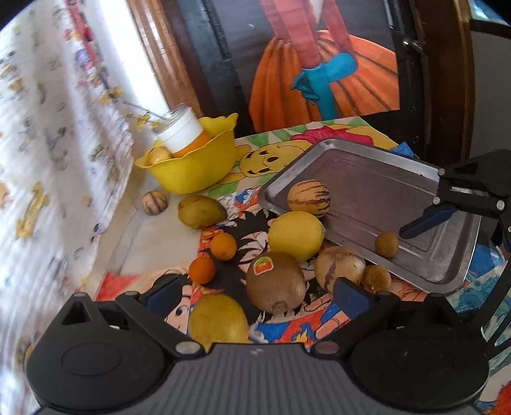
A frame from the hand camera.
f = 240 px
The vertical direction in the picture that takes the tray at 380,189 to the kiwi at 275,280 is down.
Measured against the yellow bowl at 194,172, the tray at 380,189 falls to the right in the image.
the depth move for the kiwi to reach the tray at 380,189, relative to the camera, is farther
The way the kiwi must go, vertically in the frame, to land at the striped melon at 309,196 is up.
Moving the lemon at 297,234 over to the yellow bowl at 194,172 requires a horizontal shift in the frame to the left.
In the frame, the yellow bowl at 194,172 relative to the kiwi is on the left.
